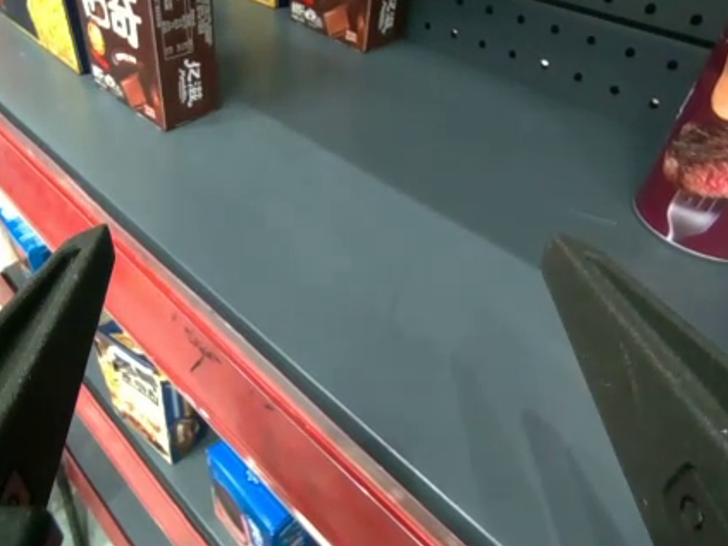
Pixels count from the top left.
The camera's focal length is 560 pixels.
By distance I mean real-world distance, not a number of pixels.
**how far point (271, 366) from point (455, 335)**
3.4 inches

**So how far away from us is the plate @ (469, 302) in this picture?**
No plate visible

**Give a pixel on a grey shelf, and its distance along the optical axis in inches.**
(398, 281), 11.3 inches

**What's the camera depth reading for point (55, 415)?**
3.4 inches

